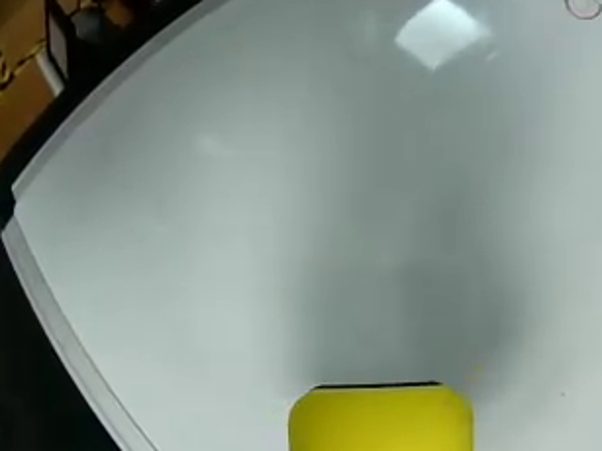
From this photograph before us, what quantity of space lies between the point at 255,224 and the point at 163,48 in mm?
144

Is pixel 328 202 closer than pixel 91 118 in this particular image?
Yes

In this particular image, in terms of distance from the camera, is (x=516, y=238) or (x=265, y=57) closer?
(x=516, y=238)

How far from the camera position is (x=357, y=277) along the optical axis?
0.579ft

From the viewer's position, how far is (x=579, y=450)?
13.5cm

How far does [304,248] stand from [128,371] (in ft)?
0.348

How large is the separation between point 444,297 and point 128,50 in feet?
0.821

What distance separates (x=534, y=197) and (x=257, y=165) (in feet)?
0.433

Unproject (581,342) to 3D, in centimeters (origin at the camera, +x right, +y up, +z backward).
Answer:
(12.6, -4.8, -15.0)

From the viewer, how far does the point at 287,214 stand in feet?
0.625

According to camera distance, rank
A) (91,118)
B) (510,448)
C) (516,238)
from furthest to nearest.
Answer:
(91,118), (516,238), (510,448)

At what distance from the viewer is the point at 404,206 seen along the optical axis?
18.2 cm

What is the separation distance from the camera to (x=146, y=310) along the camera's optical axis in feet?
0.626

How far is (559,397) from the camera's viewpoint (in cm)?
14.5

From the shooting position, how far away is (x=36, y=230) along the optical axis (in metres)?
0.221

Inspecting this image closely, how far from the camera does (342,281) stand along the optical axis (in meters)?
0.177

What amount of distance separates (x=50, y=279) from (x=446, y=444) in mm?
223

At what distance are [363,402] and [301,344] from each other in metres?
0.085

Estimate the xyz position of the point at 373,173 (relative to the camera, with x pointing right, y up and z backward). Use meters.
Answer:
(0.032, 0.024, -0.189)

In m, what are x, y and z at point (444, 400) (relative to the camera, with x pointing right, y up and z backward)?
(0.034, -0.041, -0.087)

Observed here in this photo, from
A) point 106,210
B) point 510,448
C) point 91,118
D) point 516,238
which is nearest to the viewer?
point 510,448

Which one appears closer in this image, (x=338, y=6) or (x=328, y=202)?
(x=328, y=202)

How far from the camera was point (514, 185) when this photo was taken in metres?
0.176
